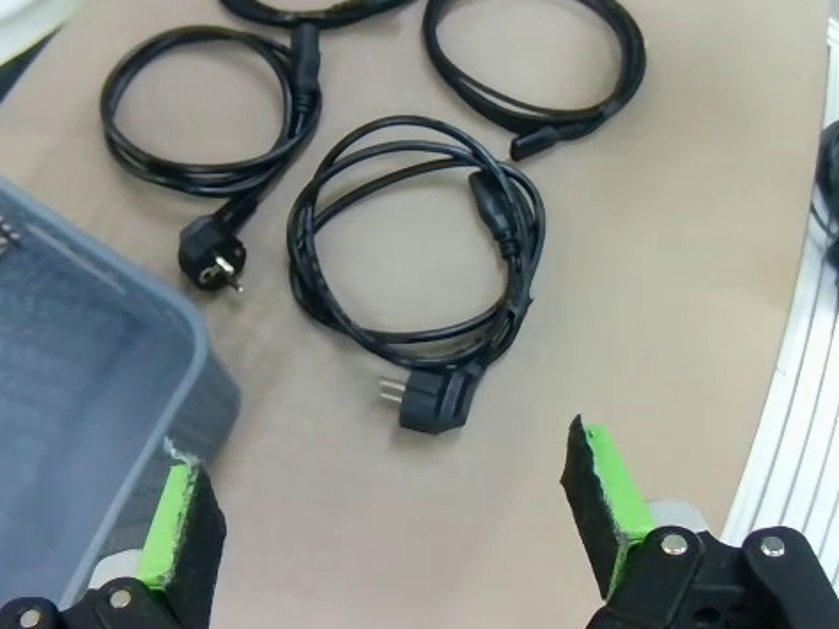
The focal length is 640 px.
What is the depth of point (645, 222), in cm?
41.1
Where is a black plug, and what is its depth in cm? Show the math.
Pixel: (434, 397)
Edges: (431, 370), (438, 433)
Size in the image = sqrt((438 - 431)^2 + (433 - 370)^2) = 63 px
True size ≈ 3.5 cm
Distance from the camera = focal length * true size / size in the image = 640 * 3.5 / 63 = 35.6 cm
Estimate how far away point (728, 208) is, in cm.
41.9
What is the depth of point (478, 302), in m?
0.390
